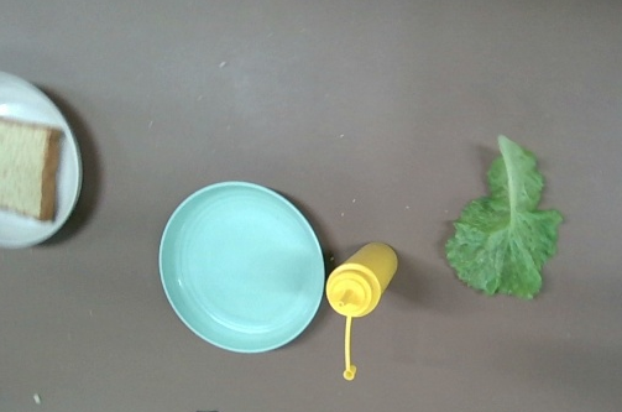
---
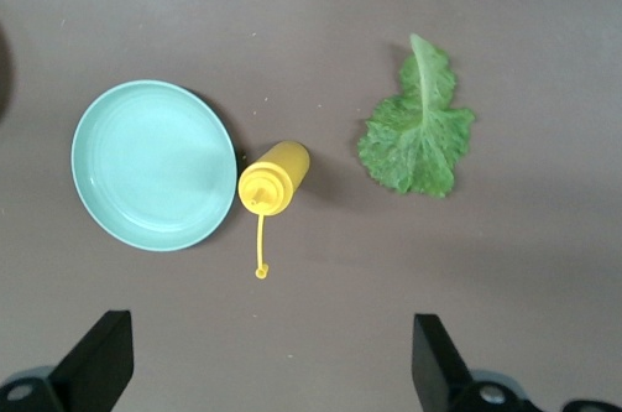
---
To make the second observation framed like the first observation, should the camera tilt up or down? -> Up.
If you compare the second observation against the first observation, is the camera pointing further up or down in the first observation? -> Up.
